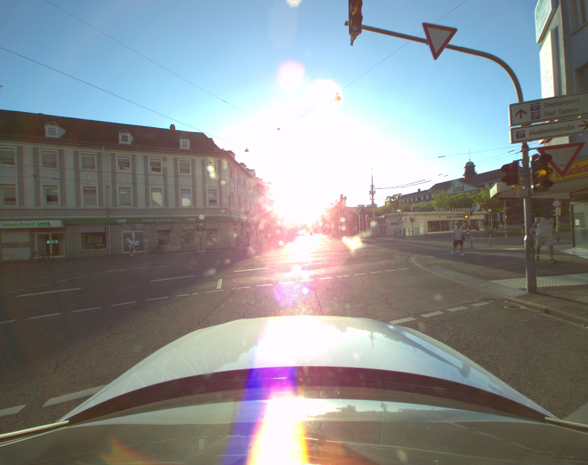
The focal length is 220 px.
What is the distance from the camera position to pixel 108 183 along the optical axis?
2350 centimetres

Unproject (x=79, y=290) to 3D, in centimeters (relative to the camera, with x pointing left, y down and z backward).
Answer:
(694, 184, -740)

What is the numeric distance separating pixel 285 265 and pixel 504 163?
824cm

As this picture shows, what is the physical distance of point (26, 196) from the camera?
843 inches

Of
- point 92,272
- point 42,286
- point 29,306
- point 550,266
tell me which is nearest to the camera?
point 29,306

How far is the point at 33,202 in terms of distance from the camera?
21.6m

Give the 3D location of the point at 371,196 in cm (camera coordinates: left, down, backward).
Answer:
(-1210, -545, -3443)

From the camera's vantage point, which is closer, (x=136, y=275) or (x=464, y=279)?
(x=464, y=279)

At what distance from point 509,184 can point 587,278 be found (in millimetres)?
3176

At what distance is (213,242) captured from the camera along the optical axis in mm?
26792

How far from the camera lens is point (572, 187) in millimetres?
9032

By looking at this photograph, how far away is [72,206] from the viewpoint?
2250 centimetres

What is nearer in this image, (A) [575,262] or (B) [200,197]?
(A) [575,262]

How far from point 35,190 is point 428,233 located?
51.1 metres

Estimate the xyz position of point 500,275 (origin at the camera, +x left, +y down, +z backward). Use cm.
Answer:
(-614, 127, -648)

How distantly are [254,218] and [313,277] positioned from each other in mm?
33790

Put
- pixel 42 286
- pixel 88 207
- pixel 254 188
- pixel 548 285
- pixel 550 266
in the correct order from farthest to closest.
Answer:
pixel 254 188 > pixel 88 207 > pixel 42 286 > pixel 550 266 > pixel 548 285

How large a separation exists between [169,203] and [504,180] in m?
27.7

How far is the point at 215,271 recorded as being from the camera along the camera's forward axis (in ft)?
31.0

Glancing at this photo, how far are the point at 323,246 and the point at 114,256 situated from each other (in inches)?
804

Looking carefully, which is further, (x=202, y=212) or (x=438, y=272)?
(x=202, y=212)

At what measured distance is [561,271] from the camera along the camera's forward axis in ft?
20.4

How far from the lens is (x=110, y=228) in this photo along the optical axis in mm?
23491
